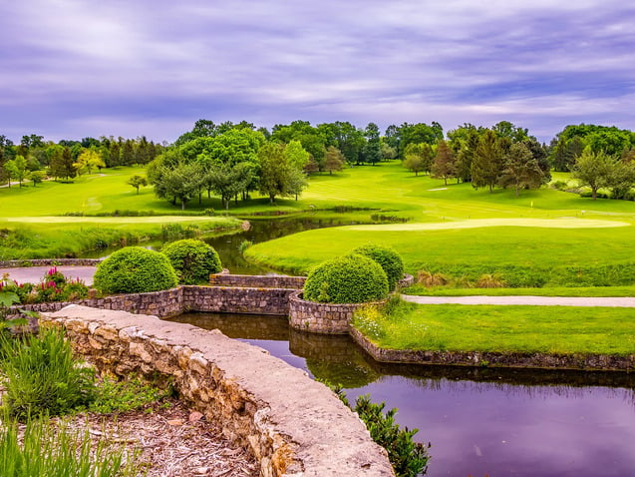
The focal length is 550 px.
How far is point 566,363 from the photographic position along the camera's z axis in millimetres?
12940

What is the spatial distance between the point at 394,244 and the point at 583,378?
54.0 ft

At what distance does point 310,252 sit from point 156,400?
21.7m

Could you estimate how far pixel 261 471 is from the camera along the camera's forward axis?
496 cm

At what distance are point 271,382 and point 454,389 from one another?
708cm

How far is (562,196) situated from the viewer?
62.8 metres

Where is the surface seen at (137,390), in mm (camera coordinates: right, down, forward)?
(-2365, 1994, 7307)

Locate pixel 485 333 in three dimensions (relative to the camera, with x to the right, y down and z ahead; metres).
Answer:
(4.34, 2.45, 14.19)

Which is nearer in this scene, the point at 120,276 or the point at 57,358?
the point at 57,358

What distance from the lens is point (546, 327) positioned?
14.4m

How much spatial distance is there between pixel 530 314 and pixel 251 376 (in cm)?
1142

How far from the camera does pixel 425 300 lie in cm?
1769

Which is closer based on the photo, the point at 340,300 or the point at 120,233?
the point at 340,300

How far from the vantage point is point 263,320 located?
1858cm

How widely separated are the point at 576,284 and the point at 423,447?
15396mm

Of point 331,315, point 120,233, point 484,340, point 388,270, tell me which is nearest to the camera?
point 484,340

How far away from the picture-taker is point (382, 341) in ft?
46.7

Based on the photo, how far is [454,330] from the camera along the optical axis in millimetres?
14472

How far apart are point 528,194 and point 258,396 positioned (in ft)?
214

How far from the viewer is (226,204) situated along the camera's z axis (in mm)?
60304

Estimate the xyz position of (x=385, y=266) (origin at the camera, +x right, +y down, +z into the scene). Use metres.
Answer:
(2.38, 1.00, 19.41)

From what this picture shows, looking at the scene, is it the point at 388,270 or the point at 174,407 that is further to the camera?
the point at 388,270

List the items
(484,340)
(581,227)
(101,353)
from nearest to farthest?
(101,353)
(484,340)
(581,227)
